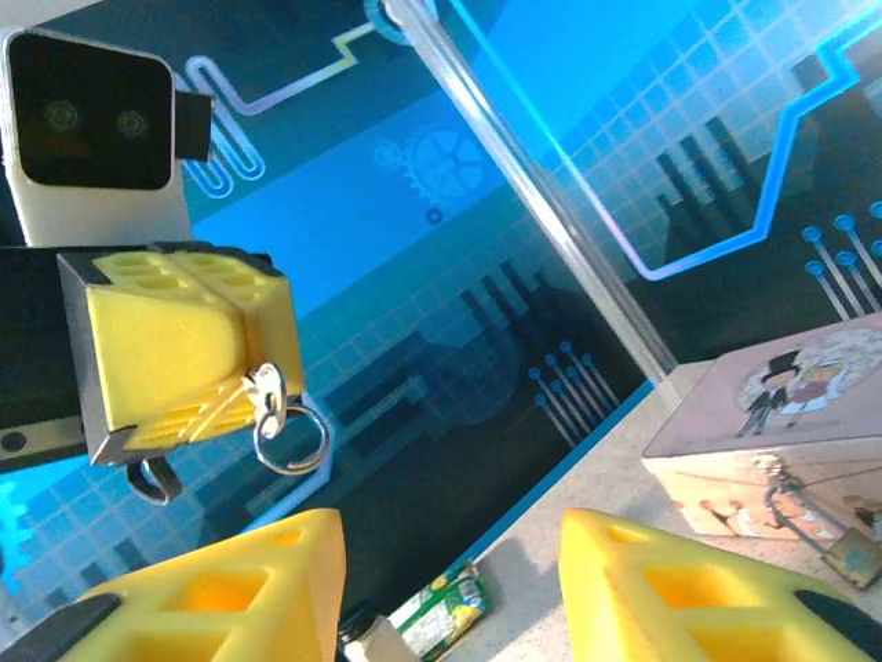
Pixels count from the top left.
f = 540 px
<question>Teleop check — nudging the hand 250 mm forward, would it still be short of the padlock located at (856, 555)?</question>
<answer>no</answer>
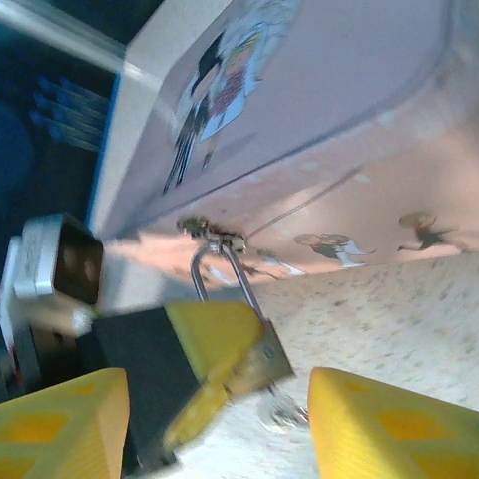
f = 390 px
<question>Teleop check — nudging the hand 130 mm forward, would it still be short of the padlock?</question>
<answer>no</answer>
